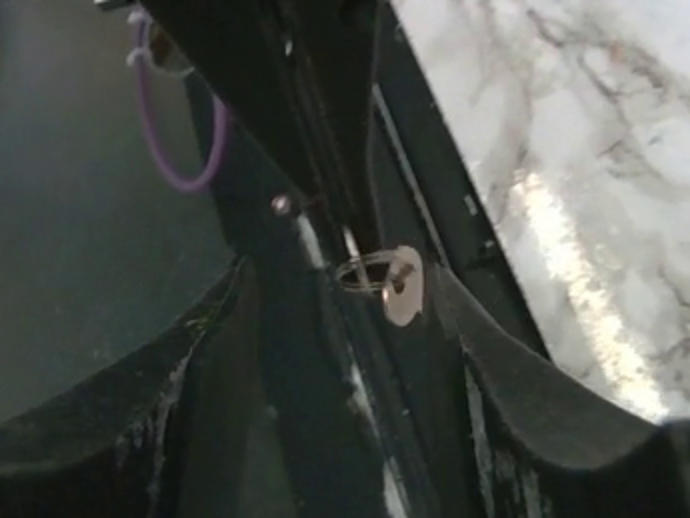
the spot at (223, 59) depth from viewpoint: 14.7 cm
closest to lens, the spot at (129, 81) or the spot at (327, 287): The spot at (327, 287)
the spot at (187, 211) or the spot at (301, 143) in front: The spot at (301, 143)
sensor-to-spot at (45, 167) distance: 62.6 cm
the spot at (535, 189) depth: 37.6 cm
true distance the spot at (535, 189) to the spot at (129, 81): 34.3 cm
